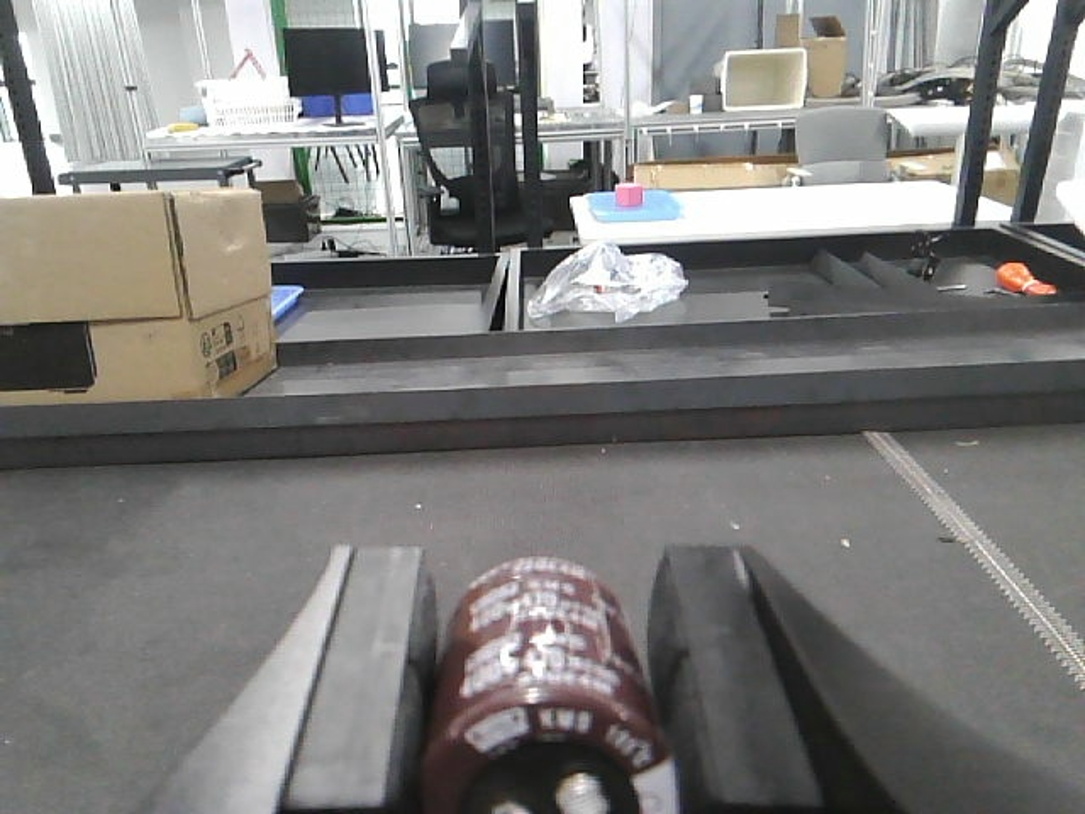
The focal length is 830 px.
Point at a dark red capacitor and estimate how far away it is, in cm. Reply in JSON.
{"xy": [539, 680], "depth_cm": 9.2}
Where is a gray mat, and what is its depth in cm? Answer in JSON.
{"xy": [172, 511], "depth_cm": 84.1}
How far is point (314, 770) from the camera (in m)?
0.08
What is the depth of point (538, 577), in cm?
11.6
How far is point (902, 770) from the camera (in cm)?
7.1
